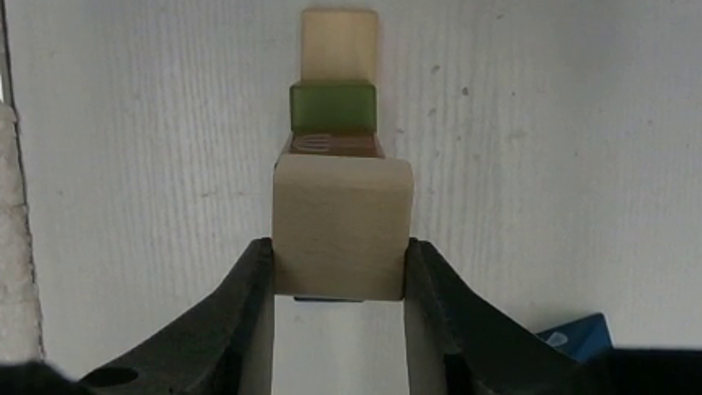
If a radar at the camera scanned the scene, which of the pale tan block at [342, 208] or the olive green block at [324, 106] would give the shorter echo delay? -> the pale tan block
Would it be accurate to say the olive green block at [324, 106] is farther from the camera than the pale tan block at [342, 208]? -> yes
